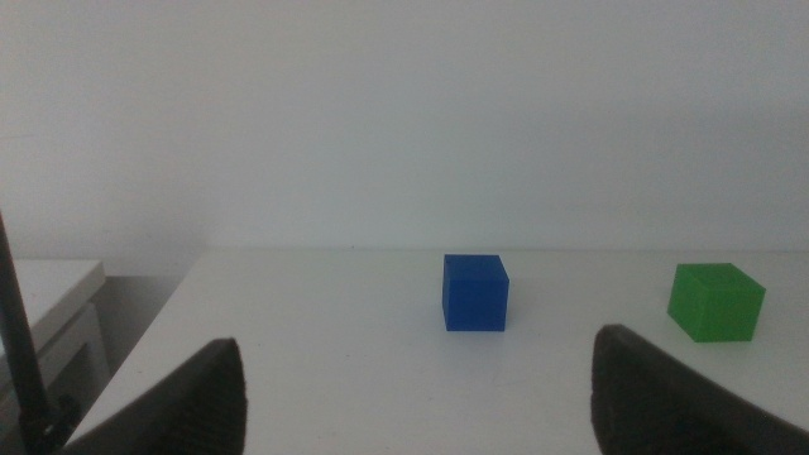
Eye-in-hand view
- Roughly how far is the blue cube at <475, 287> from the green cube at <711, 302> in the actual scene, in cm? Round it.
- about 19 centimeters
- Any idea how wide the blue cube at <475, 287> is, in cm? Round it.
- about 5 centimeters
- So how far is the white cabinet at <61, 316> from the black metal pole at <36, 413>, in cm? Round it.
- about 12 centimeters
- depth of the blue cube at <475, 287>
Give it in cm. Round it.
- about 48 centimeters
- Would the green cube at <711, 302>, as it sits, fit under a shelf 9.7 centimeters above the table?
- yep
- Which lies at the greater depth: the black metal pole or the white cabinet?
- the white cabinet
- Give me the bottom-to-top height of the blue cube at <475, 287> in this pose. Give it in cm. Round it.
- about 5 centimeters
